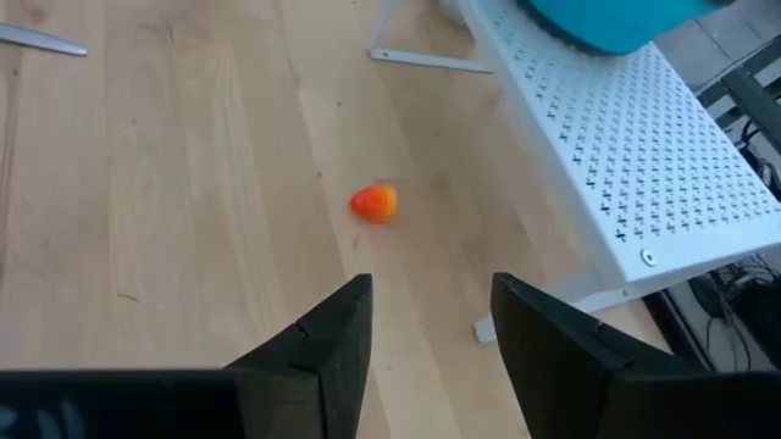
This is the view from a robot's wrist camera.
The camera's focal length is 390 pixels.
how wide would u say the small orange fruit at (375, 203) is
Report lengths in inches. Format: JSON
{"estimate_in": 1.4}
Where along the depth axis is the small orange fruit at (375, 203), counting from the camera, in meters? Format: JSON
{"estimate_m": 0.298}
